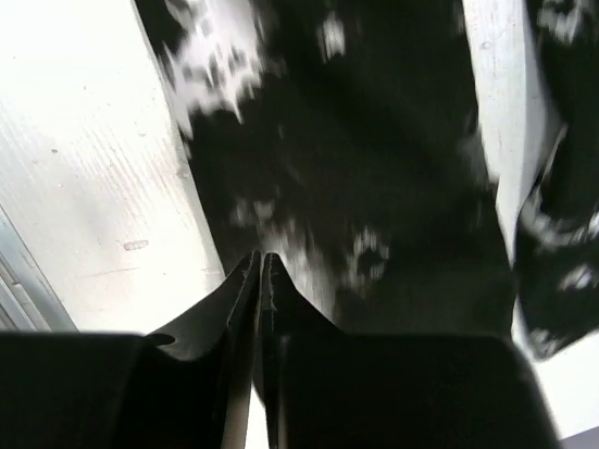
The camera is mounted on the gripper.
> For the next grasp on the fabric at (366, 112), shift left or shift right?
right
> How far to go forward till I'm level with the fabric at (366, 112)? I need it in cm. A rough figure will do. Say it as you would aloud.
twelve centimetres
